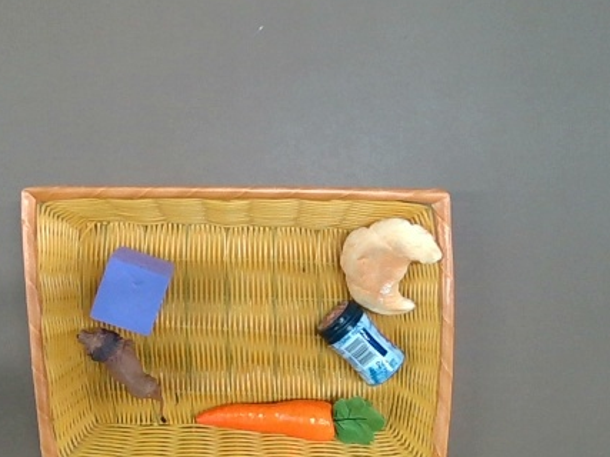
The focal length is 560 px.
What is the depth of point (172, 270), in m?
0.538
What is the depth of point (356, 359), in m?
0.540
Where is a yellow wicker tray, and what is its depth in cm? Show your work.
Location: (252, 252)
Endpoints: (30, 337), (452, 337)
Span in the image = 452 − 30 = 422 px
Real span ≈ 39.6 cm
Depth = focal length × real span / span in the image = 560 × 39.6 / 422 = 52.5 cm
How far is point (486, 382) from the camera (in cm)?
58.5
